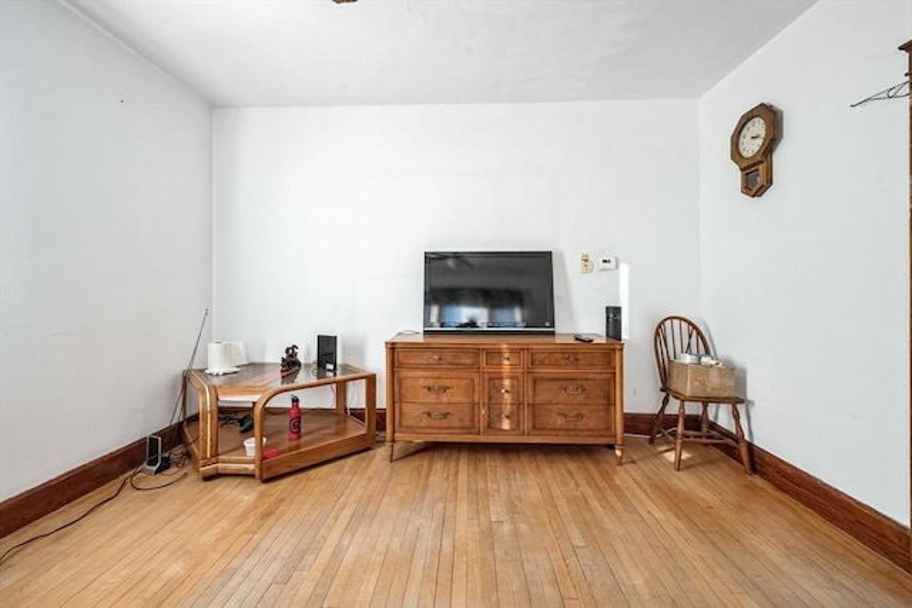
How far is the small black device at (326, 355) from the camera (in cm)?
272.3
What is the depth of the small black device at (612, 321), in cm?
248.6
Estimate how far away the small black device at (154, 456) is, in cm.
231.2
